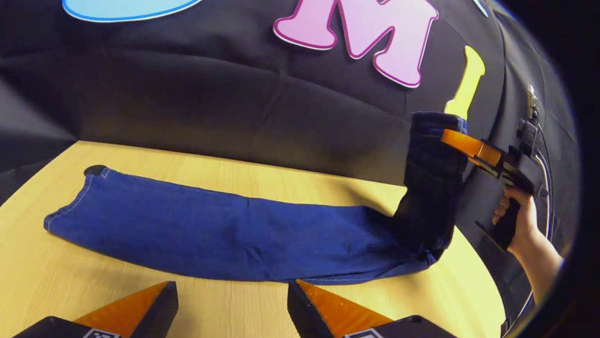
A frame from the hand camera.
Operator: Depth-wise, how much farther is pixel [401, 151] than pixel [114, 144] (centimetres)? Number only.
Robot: 18.1
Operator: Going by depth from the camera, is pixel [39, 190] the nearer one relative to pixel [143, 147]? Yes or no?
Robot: yes
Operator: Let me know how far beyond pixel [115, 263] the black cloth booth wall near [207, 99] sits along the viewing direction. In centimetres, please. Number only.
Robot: 19.2
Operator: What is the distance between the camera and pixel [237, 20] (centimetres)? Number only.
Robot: 29.2
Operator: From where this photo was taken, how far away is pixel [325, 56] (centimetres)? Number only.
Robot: 37.2
